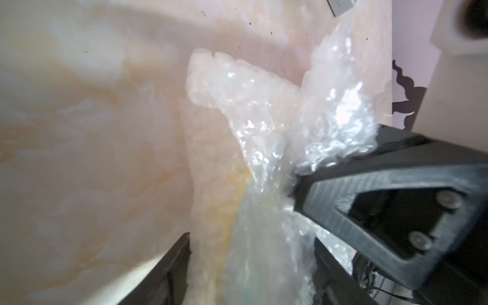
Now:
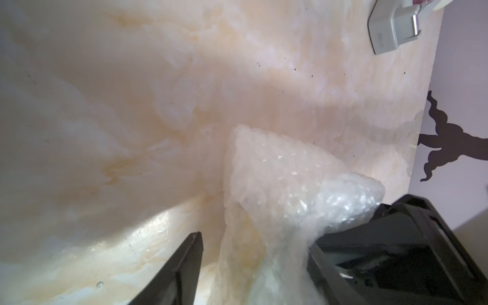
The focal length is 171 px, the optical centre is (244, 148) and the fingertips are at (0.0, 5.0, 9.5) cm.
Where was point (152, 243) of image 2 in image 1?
[89, 241]
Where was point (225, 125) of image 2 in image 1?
[171, 83]
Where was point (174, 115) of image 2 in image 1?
[93, 67]
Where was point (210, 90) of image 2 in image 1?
[142, 39]
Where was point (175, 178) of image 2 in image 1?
[110, 151]
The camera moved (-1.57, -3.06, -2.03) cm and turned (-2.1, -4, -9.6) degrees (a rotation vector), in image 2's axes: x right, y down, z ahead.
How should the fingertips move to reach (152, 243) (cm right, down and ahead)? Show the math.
In image 1: (89, 241)
Lens distortion: small
Without the rotation = (89, 241) rotated by (2.1, 4, 9.6) degrees = (100, 204)
Disparity in x = 100 − 152 = -52 px
Pixels from centre = 100 − 244 = -144 px
Depth = (focal length × move right − pixels from centre × move ahead) / disparity = (171 × (-1.57) − (-144) × (-2.03)) / (-52) = (-268.47 − 292.32) / (-52) = -560.79 / (-52) = 10.8 cm
Right of the camera ≈ -5.8 cm
Down from the camera ≈ 5.6 cm
From the fingertips = (right, down, depth) − fingertips = (-5.8, 5.6, 10.8) − (0.0, 5.0, 9.5) = (-5.8, 0.6, 1.3) cm
Between the fingers? no
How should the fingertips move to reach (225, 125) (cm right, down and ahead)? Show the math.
In image 1: (171, 83)
Lens distortion: small
Without the rotation = (171, 83) rotated by (2.1, 4, 9.6) degrees = (196, 67)
Disparity in y = 67 − 125 = -58 px
Pixels from centre = 67 − 148 = -81 px
Depth = (focal length × move down − pixels from centre × move ahead) / disparity = (171 × (-3.06) − (-81) × (-2.03)) / (-58) = (-523.26 − 164.43) / (-58) = -687.69 / (-58) = 11.9 cm
Right of the camera = (x − centre x) × depth / focal length = (225 − 244) × 11.9 / 171 = -1.3 cm
Down from the camera = (y − centre y) × depth / focal length = (125 − 148) × 11.9 / 171 = -1.6 cm
From the fingertips = (right, down, depth) − fingertips = (-1.3, -1.6, 11.9) − (0.0, 5.0, 9.5) = (-1.3, -6.6, 2.4) cm
Between the fingers? no
